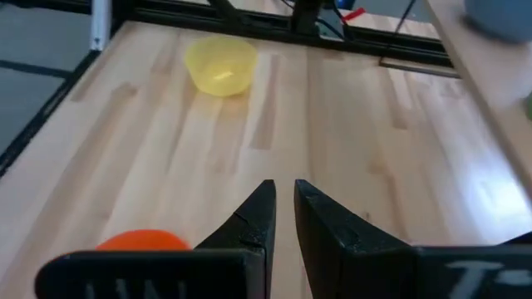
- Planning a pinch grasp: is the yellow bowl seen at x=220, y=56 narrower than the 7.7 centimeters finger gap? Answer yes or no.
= No
